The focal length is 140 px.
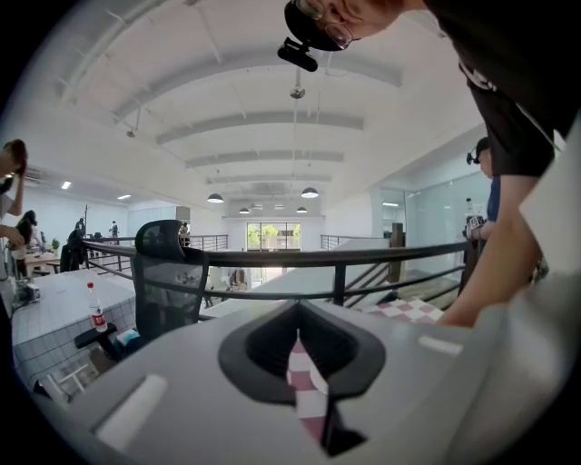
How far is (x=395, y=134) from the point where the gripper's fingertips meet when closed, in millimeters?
3122

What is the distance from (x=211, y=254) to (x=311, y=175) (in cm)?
505.2

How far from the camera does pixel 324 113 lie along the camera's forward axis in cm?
245.0

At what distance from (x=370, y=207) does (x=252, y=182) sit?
4.055 m

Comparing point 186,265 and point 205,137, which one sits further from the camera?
point 205,137

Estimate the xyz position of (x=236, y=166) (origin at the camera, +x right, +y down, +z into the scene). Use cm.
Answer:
(-190.4, -218.8, 413.9)

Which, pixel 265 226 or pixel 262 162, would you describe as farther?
pixel 265 226

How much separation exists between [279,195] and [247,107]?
131.59 inches

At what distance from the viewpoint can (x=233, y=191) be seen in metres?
5.153

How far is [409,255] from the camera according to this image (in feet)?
2.197

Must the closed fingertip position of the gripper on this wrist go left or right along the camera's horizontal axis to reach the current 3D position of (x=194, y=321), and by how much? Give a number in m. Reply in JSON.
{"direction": "left", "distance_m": 0.405}

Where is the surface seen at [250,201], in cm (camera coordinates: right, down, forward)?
(-177.0, -126.1, 538.1)

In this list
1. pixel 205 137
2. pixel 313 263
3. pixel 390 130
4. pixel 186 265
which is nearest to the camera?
pixel 186 265

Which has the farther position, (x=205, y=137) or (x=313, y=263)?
(x=205, y=137)

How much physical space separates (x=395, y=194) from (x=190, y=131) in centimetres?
569.4

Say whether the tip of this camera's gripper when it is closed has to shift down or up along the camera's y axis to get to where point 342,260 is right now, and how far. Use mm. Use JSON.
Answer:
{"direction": "down", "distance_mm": 87}

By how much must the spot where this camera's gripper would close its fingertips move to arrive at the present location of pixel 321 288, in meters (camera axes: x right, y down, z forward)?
(0.404, 0.768, 1.778)

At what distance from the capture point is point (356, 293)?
0.676 metres

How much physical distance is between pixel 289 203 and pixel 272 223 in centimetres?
107.3

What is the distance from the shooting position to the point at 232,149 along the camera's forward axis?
3.494 m

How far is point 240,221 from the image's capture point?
17.325 ft

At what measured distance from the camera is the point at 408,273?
292.2 centimetres

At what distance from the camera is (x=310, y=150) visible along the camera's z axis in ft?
12.277

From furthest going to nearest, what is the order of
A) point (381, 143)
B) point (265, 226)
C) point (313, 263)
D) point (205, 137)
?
point (265, 226) > point (205, 137) > point (381, 143) > point (313, 263)

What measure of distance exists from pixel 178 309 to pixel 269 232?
4813 mm

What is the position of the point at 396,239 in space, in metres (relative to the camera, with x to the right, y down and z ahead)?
(1.808, 0.129, 2.086)

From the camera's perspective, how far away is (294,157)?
12.790 ft
